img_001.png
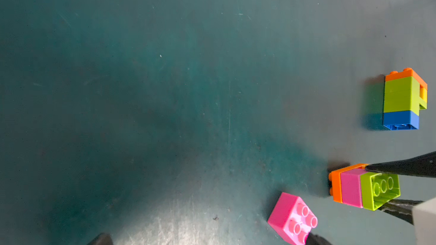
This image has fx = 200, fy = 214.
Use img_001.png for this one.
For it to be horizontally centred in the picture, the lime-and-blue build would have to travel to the left.
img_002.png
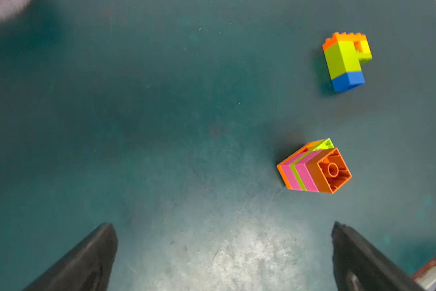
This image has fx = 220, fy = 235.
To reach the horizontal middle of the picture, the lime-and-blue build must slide left.
